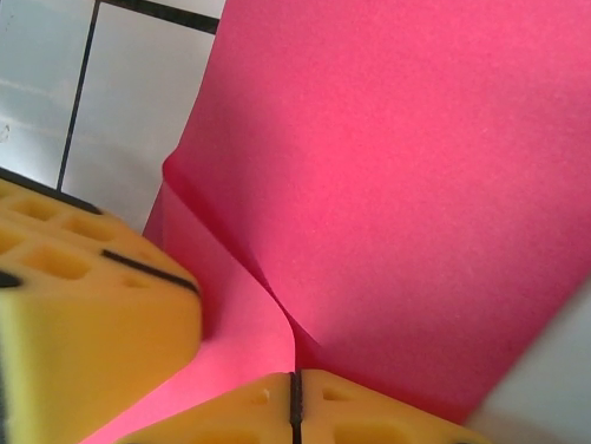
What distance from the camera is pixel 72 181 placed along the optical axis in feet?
0.548

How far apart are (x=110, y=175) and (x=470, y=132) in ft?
0.377

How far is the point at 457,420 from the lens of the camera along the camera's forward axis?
7.7 cm

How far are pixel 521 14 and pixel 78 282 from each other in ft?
0.278

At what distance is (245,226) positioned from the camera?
10.9 centimetres

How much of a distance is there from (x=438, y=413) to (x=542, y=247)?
33 millimetres

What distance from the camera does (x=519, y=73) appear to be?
0.236ft

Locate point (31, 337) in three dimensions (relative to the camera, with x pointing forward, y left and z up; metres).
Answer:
(0.072, 0.041, -0.018)

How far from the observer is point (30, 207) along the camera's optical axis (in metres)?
0.102

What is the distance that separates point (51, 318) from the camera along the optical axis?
73 millimetres

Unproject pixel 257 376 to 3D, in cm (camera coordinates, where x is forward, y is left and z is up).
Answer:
(10.5, 0.9, -3.5)

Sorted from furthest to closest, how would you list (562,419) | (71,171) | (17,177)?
1. (71,171)
2. (17,177)
3. (562,419)

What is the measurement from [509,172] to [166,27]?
102 mm

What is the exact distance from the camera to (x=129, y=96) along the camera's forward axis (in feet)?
0.469

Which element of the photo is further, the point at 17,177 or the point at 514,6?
the point at 17,177

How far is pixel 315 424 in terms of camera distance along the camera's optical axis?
0.069 metres

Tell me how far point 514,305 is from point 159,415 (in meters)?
0.101

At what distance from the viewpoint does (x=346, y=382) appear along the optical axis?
8.4 cm

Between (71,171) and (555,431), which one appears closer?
(555,431)

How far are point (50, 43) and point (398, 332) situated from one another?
175 mm

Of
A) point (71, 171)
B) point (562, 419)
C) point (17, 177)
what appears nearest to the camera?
point (562, 419)

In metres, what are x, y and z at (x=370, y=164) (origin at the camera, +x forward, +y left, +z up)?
(0.088, -0.014, 0.011)
